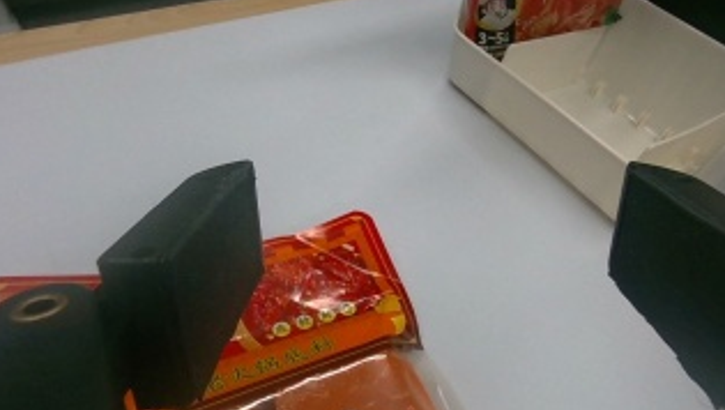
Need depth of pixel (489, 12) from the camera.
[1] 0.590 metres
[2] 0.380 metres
2
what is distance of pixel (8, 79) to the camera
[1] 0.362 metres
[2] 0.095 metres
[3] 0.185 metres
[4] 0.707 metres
1
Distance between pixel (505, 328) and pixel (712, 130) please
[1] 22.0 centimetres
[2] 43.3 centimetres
1
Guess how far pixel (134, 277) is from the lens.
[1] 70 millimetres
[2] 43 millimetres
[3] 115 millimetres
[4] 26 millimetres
1
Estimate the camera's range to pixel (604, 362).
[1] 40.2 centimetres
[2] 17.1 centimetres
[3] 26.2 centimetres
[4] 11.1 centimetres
3
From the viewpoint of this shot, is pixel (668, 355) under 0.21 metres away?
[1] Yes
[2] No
2
